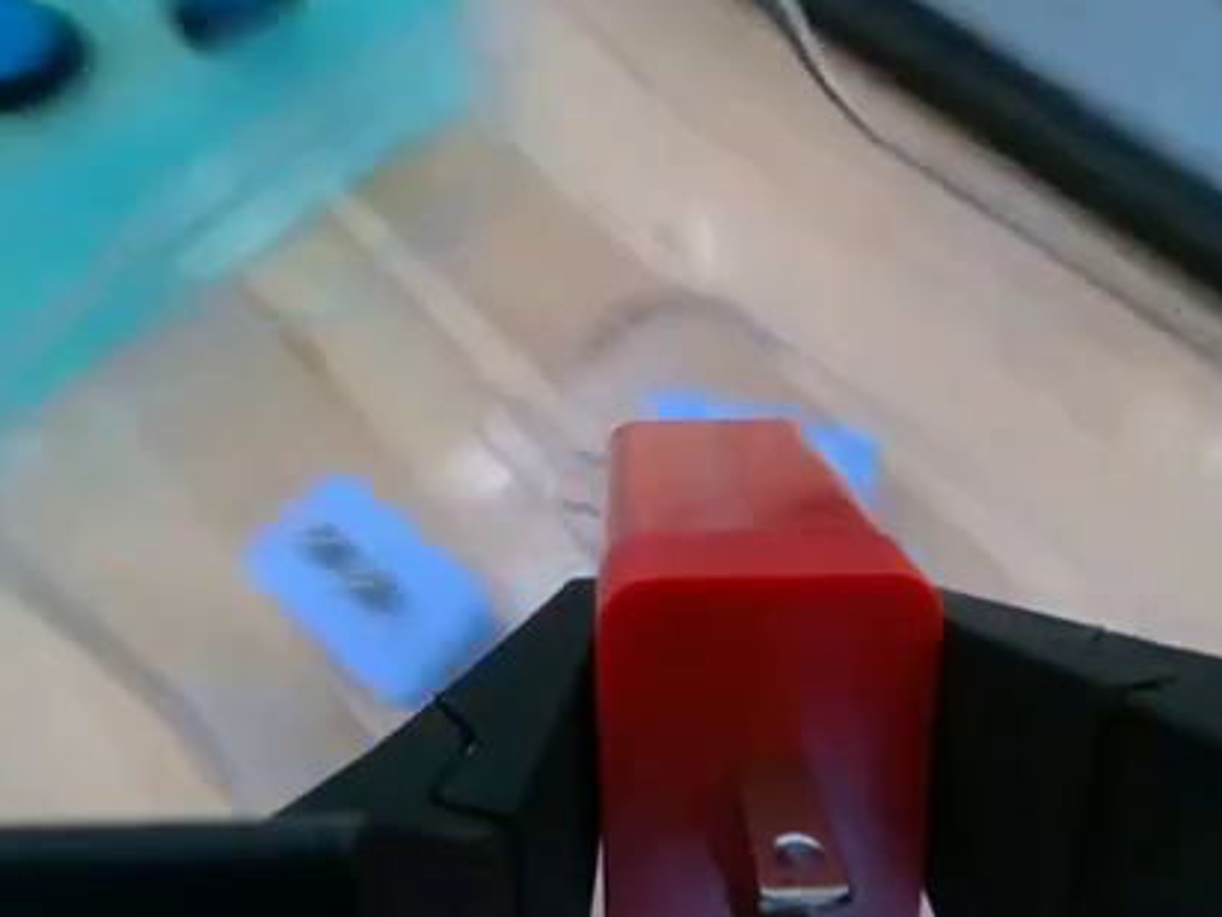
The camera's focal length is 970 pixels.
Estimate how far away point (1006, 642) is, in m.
0.075
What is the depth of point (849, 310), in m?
0.272
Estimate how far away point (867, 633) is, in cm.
7.7
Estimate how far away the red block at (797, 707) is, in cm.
8.3
